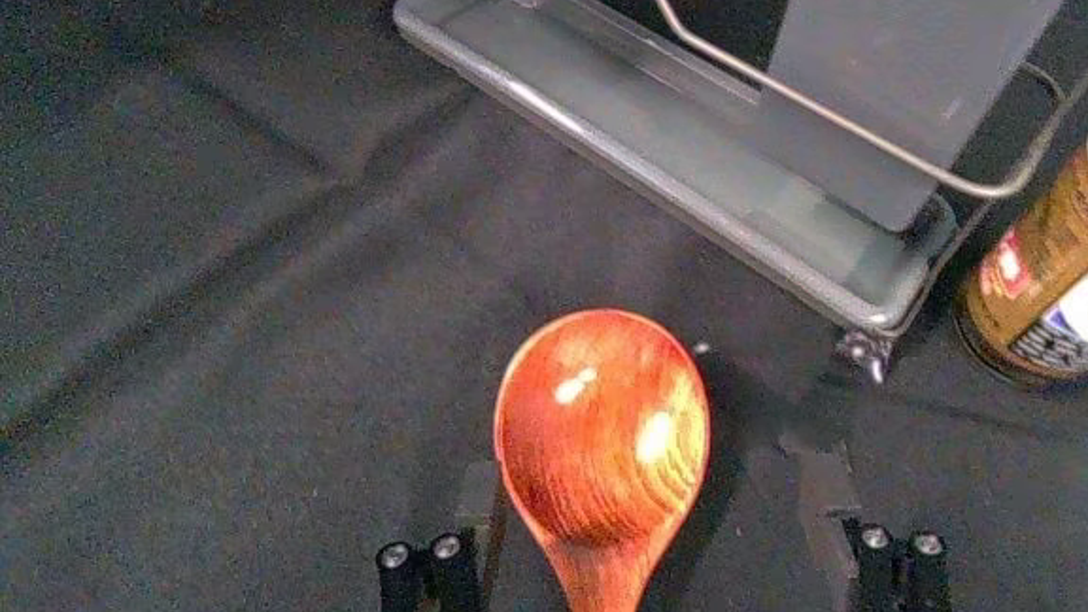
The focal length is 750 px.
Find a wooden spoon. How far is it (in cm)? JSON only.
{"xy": [601, 408], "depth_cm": 22.2}
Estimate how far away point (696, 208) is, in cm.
26.4
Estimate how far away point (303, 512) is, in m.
0.215
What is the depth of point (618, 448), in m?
0.218
